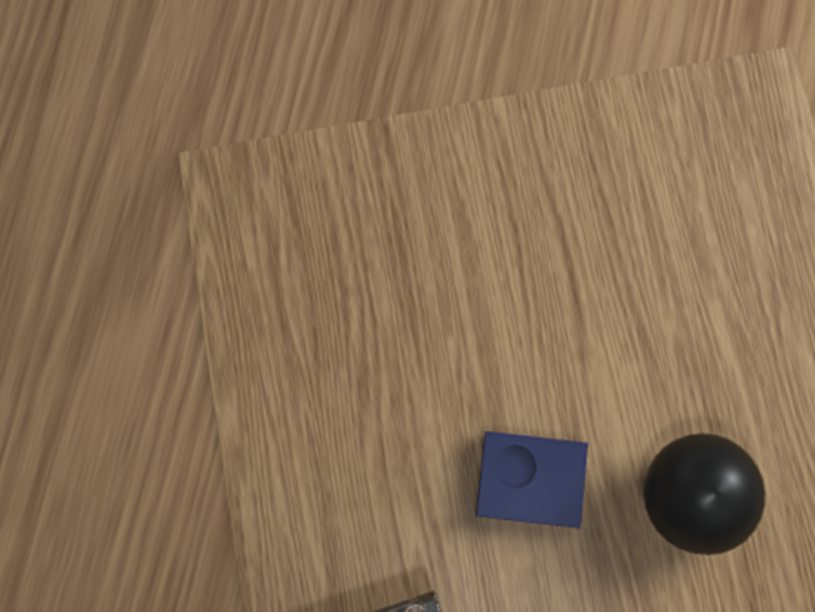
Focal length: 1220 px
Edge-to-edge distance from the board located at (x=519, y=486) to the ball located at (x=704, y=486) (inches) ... 1.5 inches
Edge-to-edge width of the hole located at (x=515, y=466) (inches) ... 1.1 inches
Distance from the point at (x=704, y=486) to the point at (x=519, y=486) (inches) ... 4.8 inches
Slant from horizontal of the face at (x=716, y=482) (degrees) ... 9°
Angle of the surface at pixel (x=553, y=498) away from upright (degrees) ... 90°
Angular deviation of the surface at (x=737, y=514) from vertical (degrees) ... 60°
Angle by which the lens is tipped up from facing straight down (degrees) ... 10°
